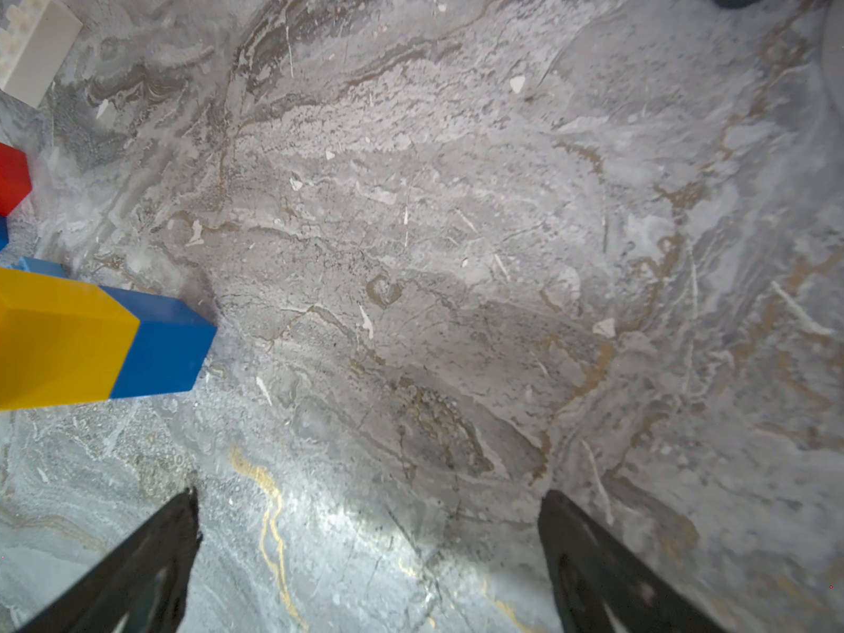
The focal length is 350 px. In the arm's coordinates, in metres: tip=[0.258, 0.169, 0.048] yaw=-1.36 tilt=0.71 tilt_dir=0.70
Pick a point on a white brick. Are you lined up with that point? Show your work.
White brick: at (31, 49)
Where the gripper would land, going straight down: (411, 475)
Error right in the image ≈ -0.244 m
Error up in the image ≈ 0.225 m
Image right, in the arm's axes = (cos(yaw), sin(yaw)) = (cos(-1.36), sin(-1.36)) = (0.209, -0.978)
Image up, in the arm's axes = (-sin(yaw), cos(yaw)) = (0.978, 0.209)
Move = error right * image right + error up * image up = -0.244 * (0.209, -0.978) + 0.225 * (0.978, 0.209) = (0.169, 0.286) m
Goal = tip + move = (0.258, 0.169) + (0.169, 0.286) = (0.427, 0.455) m
Distance to move = sqrt(0.169^2 + 0.286^2) = 0.332 m
Lined up (within 0.02 m)? 0.332 >= 0.02, so no
